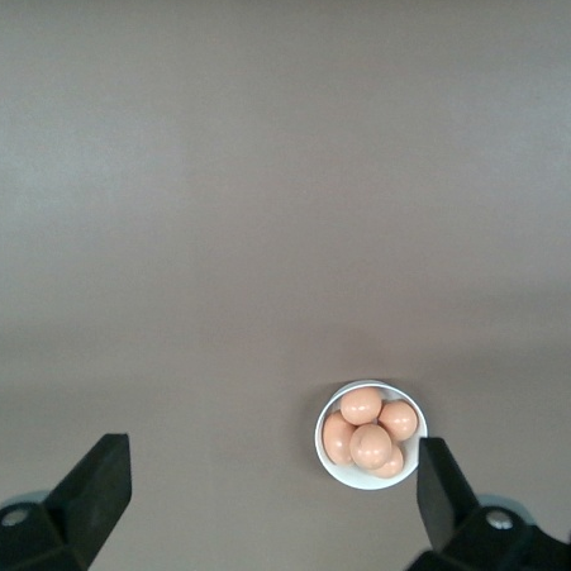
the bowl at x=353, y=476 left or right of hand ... Right.
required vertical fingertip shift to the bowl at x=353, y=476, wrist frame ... Down 0.203 meters.
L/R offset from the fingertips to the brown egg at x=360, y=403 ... Right 0.065 meters.
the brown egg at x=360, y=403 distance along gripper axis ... 0.329 meters.
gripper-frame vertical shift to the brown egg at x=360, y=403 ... Down 0.117 meters.
